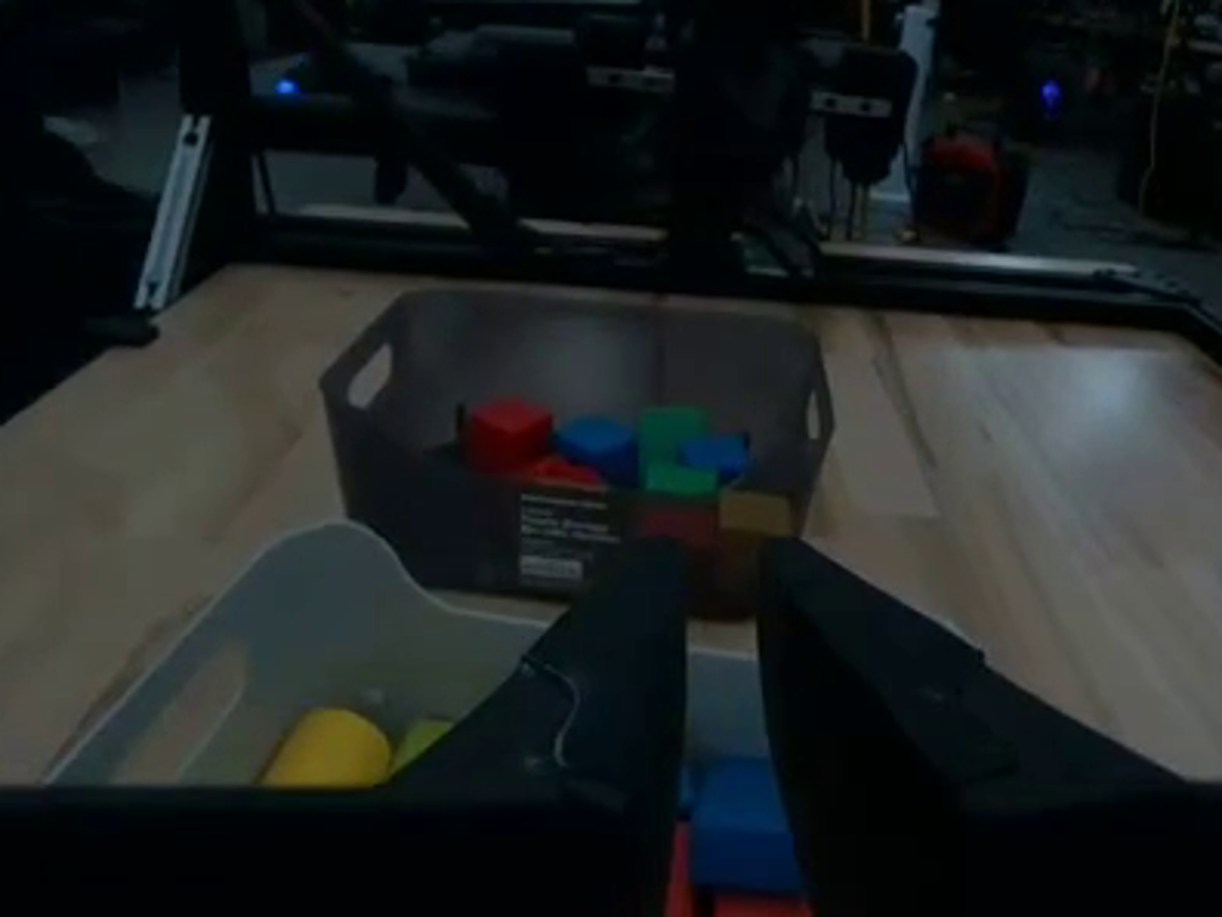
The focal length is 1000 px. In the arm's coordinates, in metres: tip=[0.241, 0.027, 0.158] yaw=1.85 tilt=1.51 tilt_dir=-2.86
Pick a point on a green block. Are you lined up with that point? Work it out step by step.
Green block: at (677, 421)
Going straight down, the gripper lands: below the picture
Offset right in the picture ≈ 0.017 m
Offset up in the picture ≈ 0.344 m
Picture right, in the arm's axes = (cos(yaw), sin(yaw)) = (cos(1.85), sin(1.85)) = (-0.276, 0.961)
Picture up, in the arm's axes = (-sin(yaw), cos(yaw)) = (-0.961, -0.276)
Move = offset right × picture right + offset up × picture up = 0.017 × (-0.276, 0.961) + 0.344 × (-0.961, -0.276) = (-0.335, -0.079) m
Goal = tip + move = (0.241, 0.027) + (-0.335, -0.079) = (-0.094, -0.052) m
Distance to move = √((-0.335)² + (-0.079)²) = 0.344 m
Lined up (within 0.02 m)? 0.344 ≥ 0.02, so no
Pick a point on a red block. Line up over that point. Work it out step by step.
Red block: at (507, 427)
Going straight down, the gripper lands: below the picture
Offset right in the picture ≈ -0.061 m
Offset up in the picture ≈ 0.313 m
Picture right, in the arm's axes = (cos(yaw), sin(yaw)) = (cos(1.85), sin(1.85)) = (-0.276, 0.961)
Picture up, in the arm's axes = (-sin(yaw), cos(yaw)) = (-0.961, -0.276)
Move = offset right × picture right + offset up × picture up = -0.061 × (-0.276, 0.961) + 0.313 × (-0.961, -0.276) = (-0.284, -0.145) m
Goal = tip + move = (0.241, 0.027) + (-0.284, -0.145) = (-0.043, -0.118) m
Distance to move = √((-0.284)² + (-0.145)²) = 0.319 m
Lined up before moving (within 0.02 m)? 0.319 ≥ 0.02, so no
